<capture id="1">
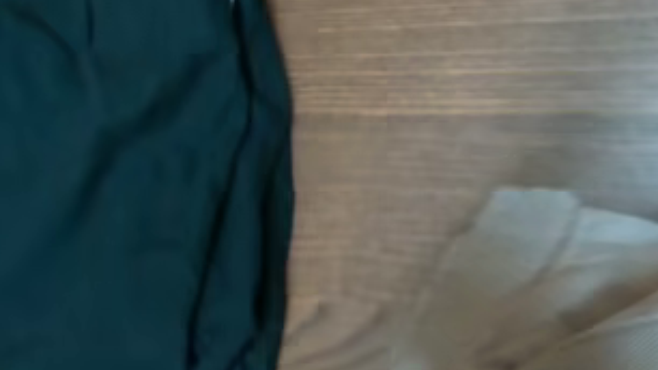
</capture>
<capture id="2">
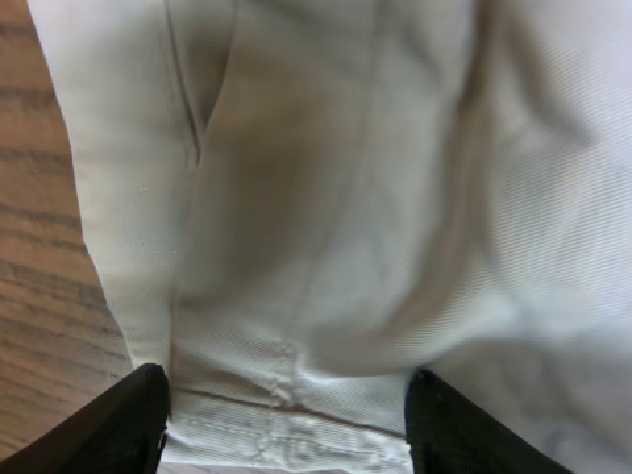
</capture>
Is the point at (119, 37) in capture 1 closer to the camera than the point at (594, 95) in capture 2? No
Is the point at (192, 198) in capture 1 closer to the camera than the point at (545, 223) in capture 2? No
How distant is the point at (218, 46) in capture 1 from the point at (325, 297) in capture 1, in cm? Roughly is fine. 13 centimeters
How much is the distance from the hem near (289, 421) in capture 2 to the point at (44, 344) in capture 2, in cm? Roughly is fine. 6 centimeters
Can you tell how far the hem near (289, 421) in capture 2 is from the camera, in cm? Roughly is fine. 10 centimeters
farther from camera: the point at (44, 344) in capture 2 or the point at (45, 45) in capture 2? The point at (44, 344) in capture 2
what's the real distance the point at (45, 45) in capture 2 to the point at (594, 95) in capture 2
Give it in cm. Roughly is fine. 10 centimeters
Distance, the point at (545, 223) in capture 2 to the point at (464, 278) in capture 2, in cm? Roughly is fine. 2 centimeters
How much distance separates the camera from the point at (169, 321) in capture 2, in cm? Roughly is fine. 9 centimeters
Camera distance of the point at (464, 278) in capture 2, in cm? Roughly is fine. 9 centimeters
